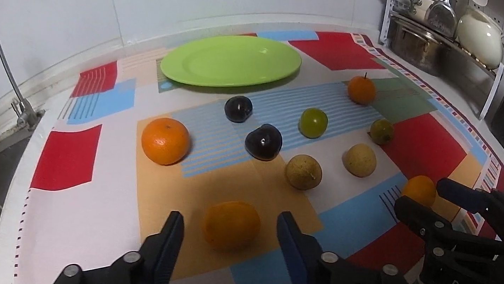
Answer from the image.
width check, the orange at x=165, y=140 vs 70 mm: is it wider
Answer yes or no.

No

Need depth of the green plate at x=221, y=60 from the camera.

329 mm

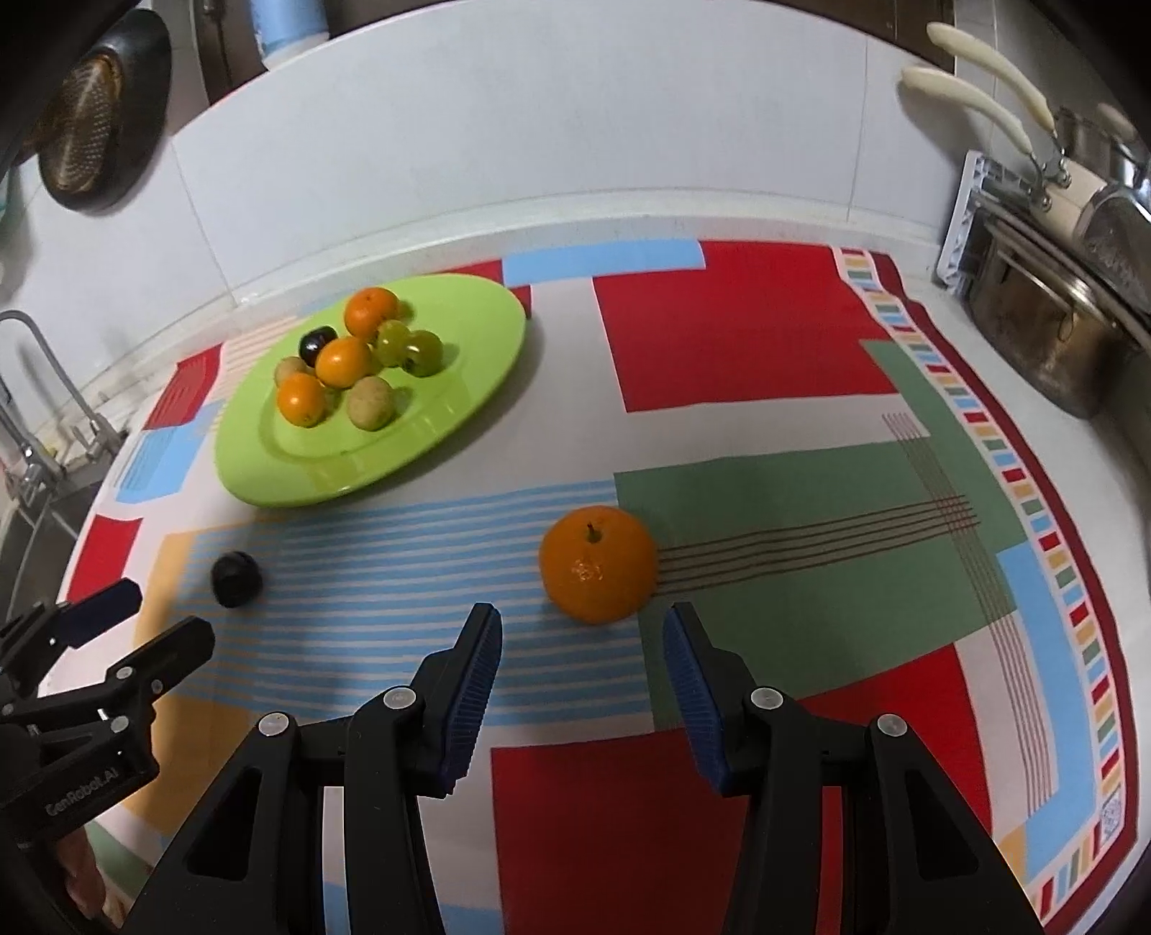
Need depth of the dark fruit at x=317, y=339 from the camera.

253 mm

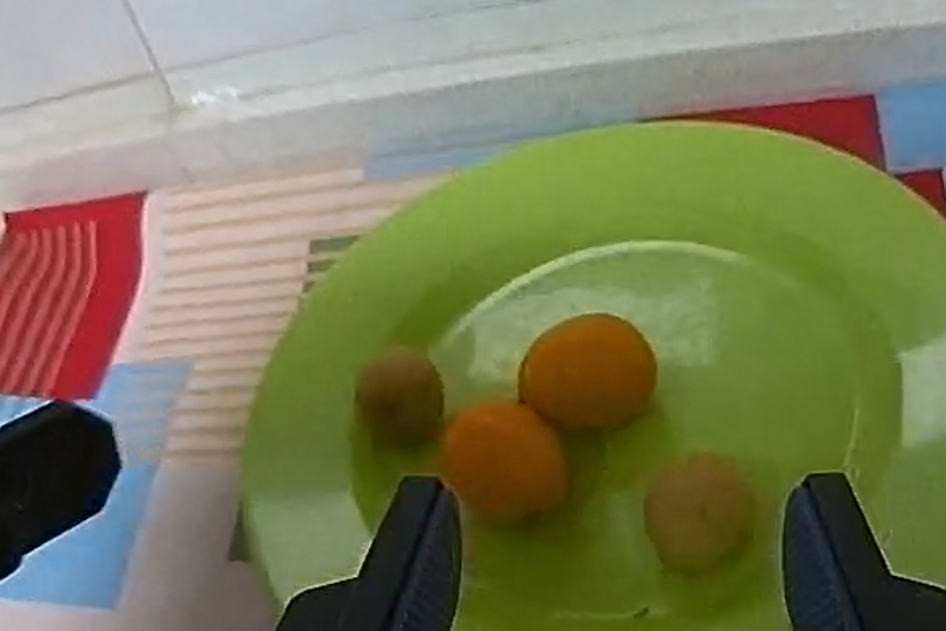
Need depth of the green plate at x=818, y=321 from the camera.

290 mm

